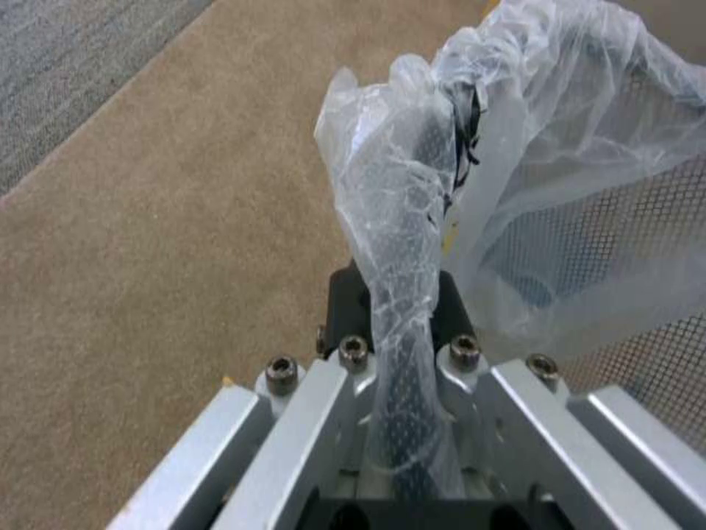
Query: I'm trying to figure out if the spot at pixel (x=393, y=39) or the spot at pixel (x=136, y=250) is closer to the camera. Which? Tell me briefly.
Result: The spot at pixel (x=136, y=250) sits closer.
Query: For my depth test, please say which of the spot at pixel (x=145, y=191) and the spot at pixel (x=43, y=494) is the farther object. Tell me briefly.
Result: The spot at pixel (x=145, y=191) is the farther one.
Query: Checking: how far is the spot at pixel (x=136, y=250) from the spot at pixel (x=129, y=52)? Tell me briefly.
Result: Approximately 30.6 cm.
